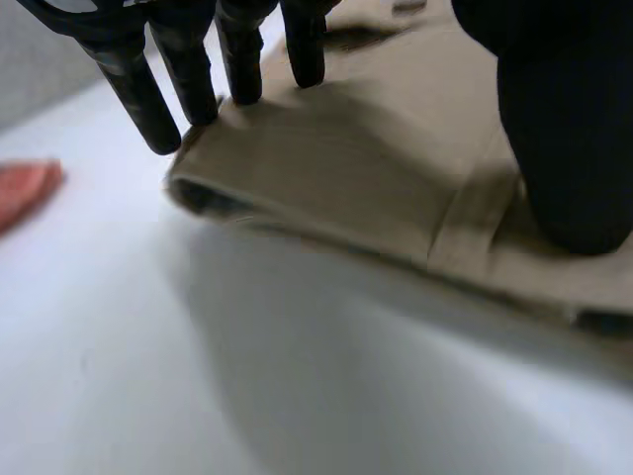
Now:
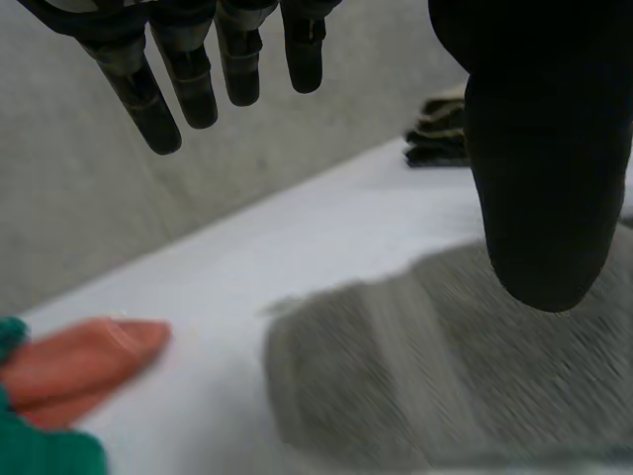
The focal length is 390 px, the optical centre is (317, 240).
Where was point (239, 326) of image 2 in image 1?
[140, 162]
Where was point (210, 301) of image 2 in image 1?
[120, 138]
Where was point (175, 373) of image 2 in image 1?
[54, 220]
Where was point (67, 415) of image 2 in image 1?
out of view
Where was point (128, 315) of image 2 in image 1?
[32, 160]
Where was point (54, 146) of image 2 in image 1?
out of view
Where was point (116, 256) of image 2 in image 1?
[36, 97]
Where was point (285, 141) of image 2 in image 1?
out of view
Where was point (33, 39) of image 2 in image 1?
out of view
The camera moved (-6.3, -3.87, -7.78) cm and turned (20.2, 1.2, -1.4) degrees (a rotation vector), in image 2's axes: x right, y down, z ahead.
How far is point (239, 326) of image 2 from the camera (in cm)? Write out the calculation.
Same point in image 1: (140, 162)
Lens distortion: small
Without the rotation = (140, 162) rotated by (-20.2, -1.2, 1.4) degrees = (132, 296)
Parallax in x = 132 - 239 = -107 px
Pixels from centre = 132 - 317 = -185 px
Depth = (focal length × move right - pixels from centre × move ahead) / parallax = (390 × (-6.3) - (-185) × (-7.78)) / (-107) = (-2457 - 1439.3) / (-107) = -3896.3 / (-107) = 36.4 cm
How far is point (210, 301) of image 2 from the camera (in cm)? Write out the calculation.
Same point in image 1: (120, 138)
Lens distortion: small
Without the rotation = (120, 138) rotated by (-20.2, -1.2, 1.4) degrees = (117, 273)
Parallax in x = 117 - 210 = -93 px
Pixels from centre = 117 - 317 = -200 px
Depth = (focal length × move right - pixels from centre × move ahead) / parallax = (390 × (-6.3) - (-200) × (-7.78)) / (-93) = (-2457 - 1556) / (-93) = -4013 / (-93) = 43.2 cm
